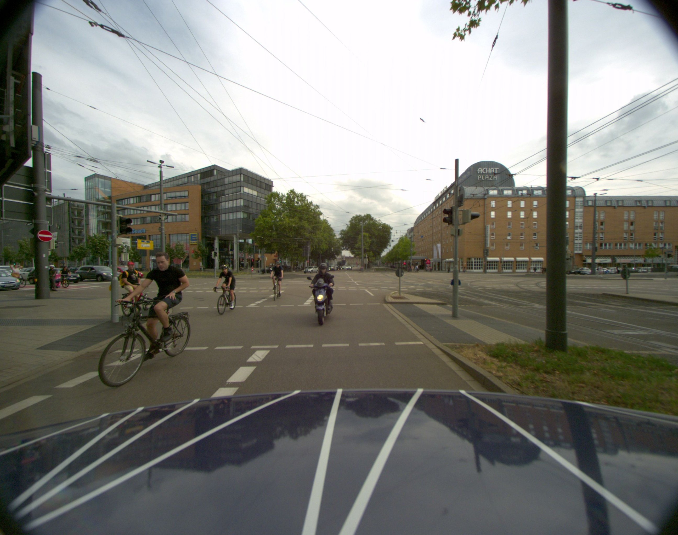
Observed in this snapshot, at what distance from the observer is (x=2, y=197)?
1140 centimetres

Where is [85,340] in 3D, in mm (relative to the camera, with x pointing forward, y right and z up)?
(5723, -6132, -1692)

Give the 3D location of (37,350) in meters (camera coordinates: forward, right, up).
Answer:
(5.03, -6.40, -1.69)

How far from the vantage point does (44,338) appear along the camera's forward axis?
5820mm

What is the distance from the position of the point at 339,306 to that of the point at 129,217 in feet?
294

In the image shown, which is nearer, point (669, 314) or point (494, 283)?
point (669, 314)

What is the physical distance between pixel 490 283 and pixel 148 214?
84381 mm

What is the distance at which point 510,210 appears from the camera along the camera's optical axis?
204ft

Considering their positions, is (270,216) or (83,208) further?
(83,208)

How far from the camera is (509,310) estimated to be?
9060 millimetres

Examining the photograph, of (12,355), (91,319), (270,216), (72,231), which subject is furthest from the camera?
(72,231)

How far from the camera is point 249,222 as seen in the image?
205 ft

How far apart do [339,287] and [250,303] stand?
8.03 metres

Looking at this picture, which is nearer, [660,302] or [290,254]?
[660,302]

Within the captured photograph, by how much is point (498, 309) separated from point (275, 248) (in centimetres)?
5120

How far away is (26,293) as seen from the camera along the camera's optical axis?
617 inches

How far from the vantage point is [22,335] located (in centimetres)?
601

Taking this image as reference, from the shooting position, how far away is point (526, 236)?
204 ft

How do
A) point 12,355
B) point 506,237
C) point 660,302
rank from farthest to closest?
point 506,237
point 660,302
point 12,355

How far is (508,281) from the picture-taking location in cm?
2467

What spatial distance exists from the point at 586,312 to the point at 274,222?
199 ft

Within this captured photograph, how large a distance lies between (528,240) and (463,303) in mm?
68295

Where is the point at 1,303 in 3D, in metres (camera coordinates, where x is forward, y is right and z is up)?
(11.01, -15.66, -1.56)
